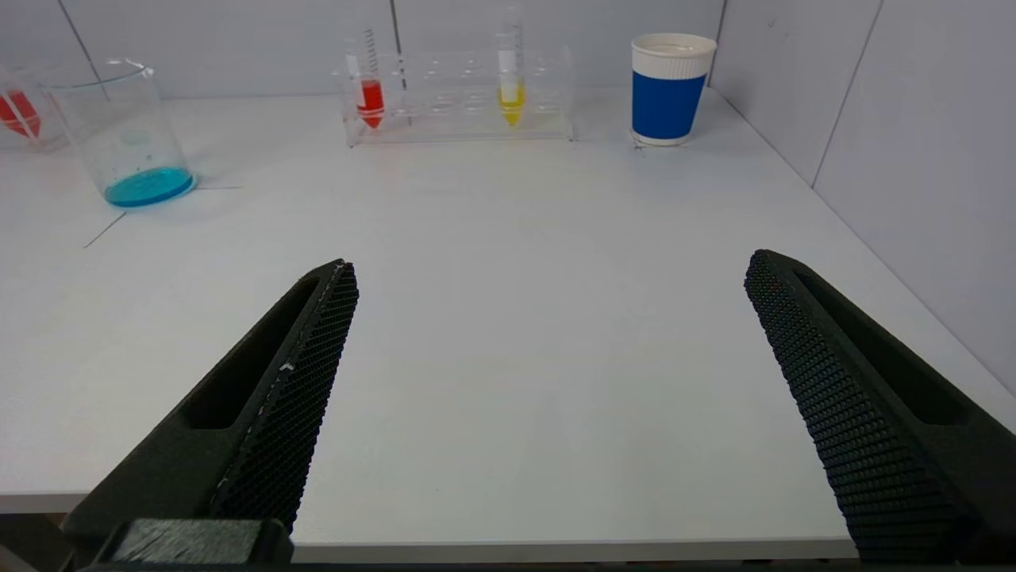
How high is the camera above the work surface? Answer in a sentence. It's 0.210 m up.
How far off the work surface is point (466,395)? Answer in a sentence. It's 0.000 m up.
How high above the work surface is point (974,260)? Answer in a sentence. Its height is 0.042 m.
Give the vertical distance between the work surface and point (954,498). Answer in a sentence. Its height is 0.148 m.
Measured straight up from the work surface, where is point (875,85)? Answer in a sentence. Its height is 0.095 m.
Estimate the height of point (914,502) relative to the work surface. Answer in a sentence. Its height is 0.142 m.
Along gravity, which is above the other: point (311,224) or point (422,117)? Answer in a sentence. It's point (422,117).
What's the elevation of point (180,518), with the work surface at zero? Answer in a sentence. Its height is 0.150 m.
